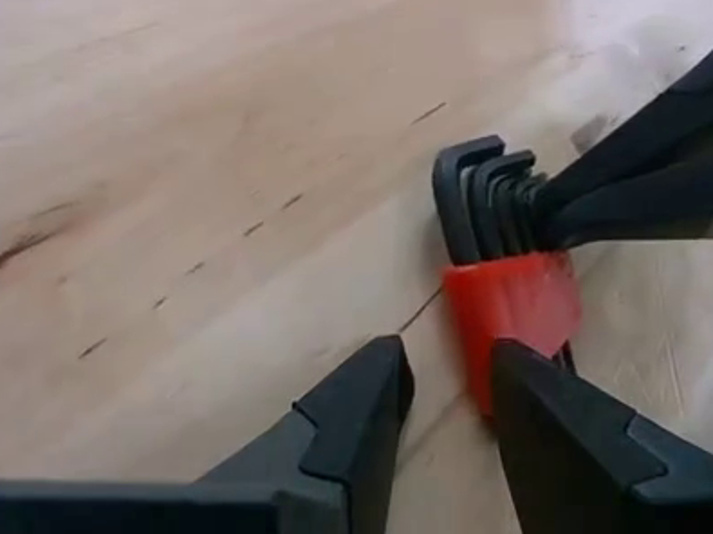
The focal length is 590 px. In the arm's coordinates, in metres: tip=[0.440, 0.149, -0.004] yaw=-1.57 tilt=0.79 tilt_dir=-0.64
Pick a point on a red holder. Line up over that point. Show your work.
Red holder: at (515, 300)
Where the gripper would land: (439, 359)
Error right in the image ≈ 0.016 m
Error up in the image ≈ 0.012 m
Image right, in the arm's axes = (cos(yaw), sin(yaw)) = (cos(-1.57), sin(-1.57)) = (0.001, -1.000)
Image up, in the arm's axes = (-sin(yaw), cos(yaw)) = (1.000, 0.001)
Move = error right × image right + error up × image up = 0.016 × (0.001, -1.000) + 0.012 × (1.000, 0.001) = (0.012, -0.016) m
New position = tip + move = (0.440, 0.149) + (0.012, -0.016) = (0.452, 0.133) m
Length of the move = √(0.012² + (-0.016)²) = 0.02000 m
Lined up before the move (within 0.02 m)? 0.02000 ≥ 0.02, so no
